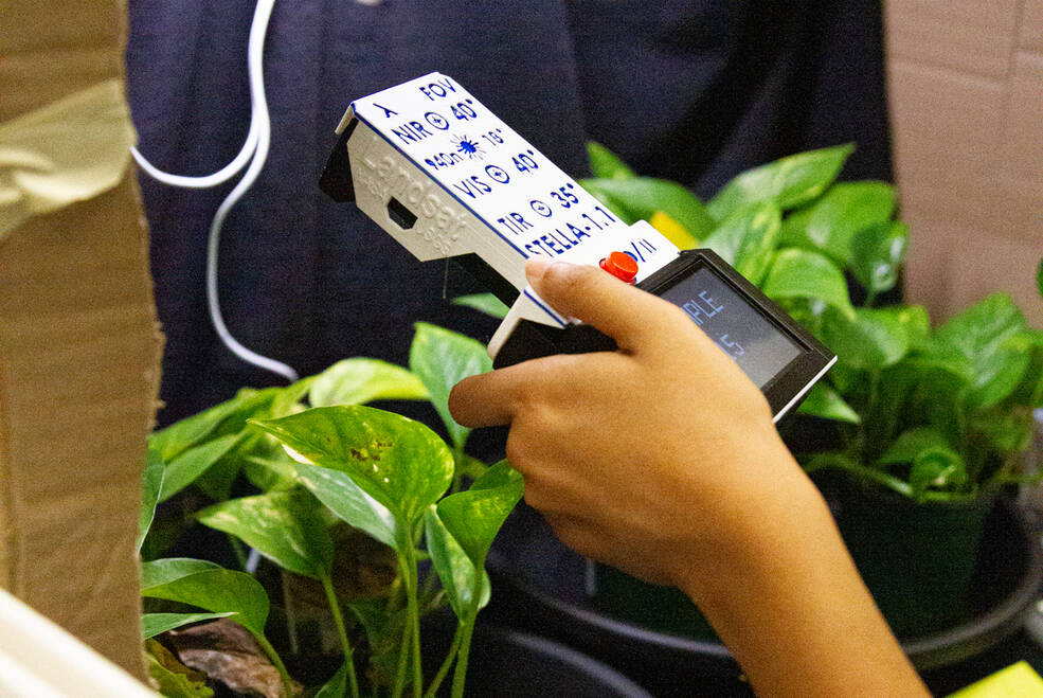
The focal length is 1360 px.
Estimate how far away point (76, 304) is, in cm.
37.6
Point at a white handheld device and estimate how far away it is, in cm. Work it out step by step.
Position in the image: (540, 213)
Opposite edges: (337, 128), (820, 374)
Size in the image = sqrt((820 - 337)**2 + (374 - 128)**2) = 542 px
Actual size ~ 19.2 cm
Depth = focal length * actual size / size in the image = 1360 * 19.2 / 542 = 48.2 cm
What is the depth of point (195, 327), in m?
0.726
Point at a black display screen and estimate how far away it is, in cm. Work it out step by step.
Position in the image: (734, 325)
Opposite edges: (682, 281), (784, 368)
Size in the image = sqrt((784 - 682)**2 + (368 - 281)**2) = 134 px
Actual size ~ 4.9 cm
Depth = focal length * actual size / size in the image = 1360 * 4.9 / 134 = 49.7 cm
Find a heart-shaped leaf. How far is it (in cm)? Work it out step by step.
Position in the image: (374, 454)
Opposite edges: (253, 423), (448, 486)
Size in the image = sqrt((448 - 253)**2 + (486 - 423)**2) = 205 px
Actual size ~ 7.1 cm
Depth = focal length * actual size / size in the image = 1360 * 7.1 / 205 = 47.1 cm
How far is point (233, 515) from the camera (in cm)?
53.7
